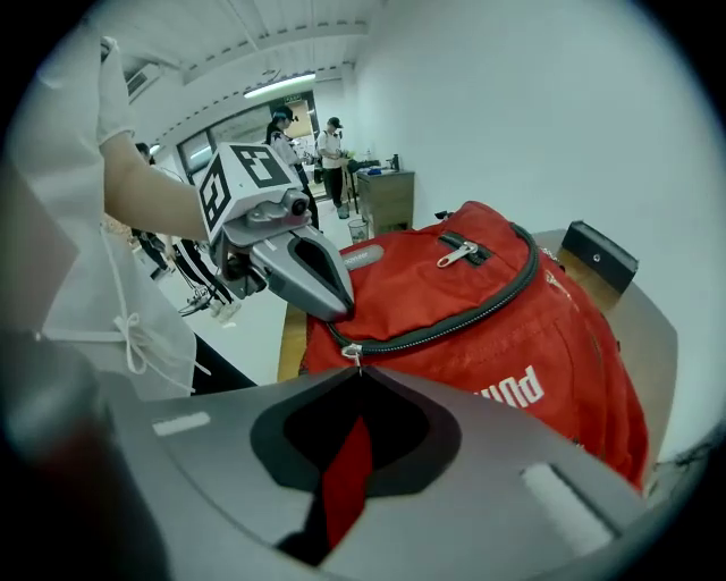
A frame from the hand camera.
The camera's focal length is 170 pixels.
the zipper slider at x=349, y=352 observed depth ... 13.3cm
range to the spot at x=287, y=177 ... 15.1cm
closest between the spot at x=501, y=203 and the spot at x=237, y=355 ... the spot at x=501, y=203
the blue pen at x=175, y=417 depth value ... not in frame
